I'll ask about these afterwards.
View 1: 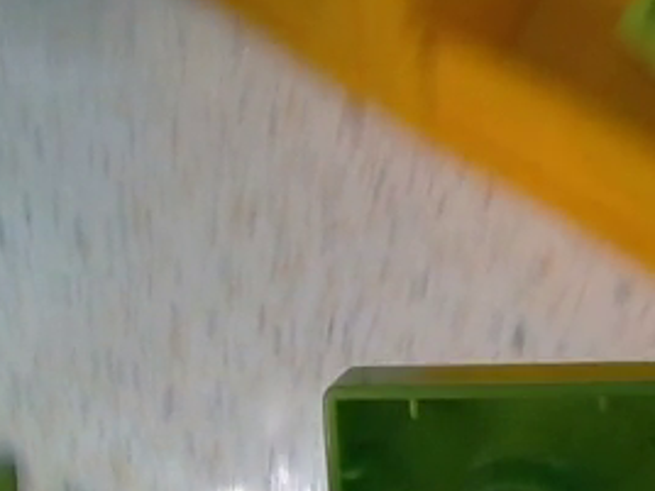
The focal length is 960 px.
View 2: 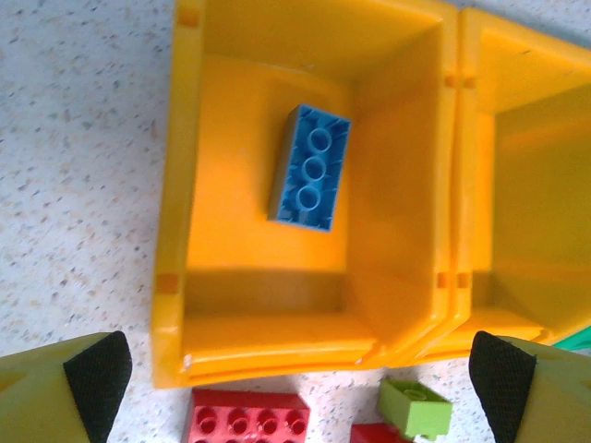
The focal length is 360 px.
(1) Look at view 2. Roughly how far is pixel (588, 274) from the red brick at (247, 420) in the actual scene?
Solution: 21 cm.
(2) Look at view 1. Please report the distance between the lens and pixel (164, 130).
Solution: 27 cm.
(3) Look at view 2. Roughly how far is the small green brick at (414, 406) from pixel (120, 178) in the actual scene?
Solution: 21 cm.
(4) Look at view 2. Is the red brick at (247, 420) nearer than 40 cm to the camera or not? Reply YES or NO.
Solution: YES.
